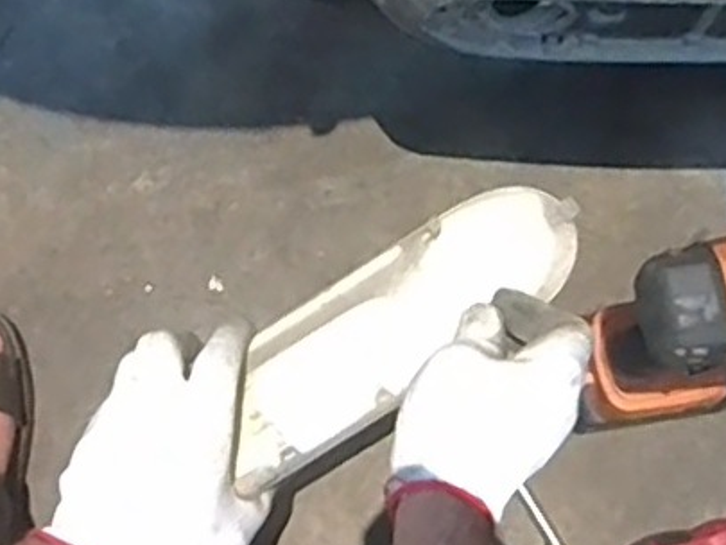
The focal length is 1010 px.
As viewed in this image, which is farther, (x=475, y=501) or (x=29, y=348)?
(x=29, y=348)

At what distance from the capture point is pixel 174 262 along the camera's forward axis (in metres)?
0.716

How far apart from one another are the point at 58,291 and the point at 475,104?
1.071 feet

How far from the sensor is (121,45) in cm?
76.4

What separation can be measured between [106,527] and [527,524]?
0.299 m

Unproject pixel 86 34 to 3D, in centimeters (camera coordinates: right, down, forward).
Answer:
(-20.8, -17.8, 76.7)

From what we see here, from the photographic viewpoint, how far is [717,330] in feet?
1.490

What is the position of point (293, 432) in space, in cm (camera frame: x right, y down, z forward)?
(-3.7, 8.5, 53.0)

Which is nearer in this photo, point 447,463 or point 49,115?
point 447,463

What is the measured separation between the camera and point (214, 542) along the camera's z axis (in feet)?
1.600

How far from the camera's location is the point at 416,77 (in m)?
0.737

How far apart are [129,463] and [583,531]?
1.057 feet

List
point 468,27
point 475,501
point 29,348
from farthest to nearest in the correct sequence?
point 29,348 > point 468,27 > point 475,501

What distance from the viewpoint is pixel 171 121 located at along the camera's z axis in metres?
0.746

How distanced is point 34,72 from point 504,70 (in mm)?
347

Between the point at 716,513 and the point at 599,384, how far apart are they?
0.140m

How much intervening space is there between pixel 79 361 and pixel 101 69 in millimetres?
220

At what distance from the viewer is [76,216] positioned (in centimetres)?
72.4

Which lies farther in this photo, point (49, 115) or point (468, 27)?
point (49, 115)

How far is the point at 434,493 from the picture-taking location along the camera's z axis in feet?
1.418

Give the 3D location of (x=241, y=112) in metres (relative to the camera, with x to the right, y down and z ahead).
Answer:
(-0.089, -0.117, 0.744)

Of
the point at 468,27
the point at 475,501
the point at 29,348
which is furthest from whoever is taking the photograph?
the point at 29,348

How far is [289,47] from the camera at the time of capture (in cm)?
74.8
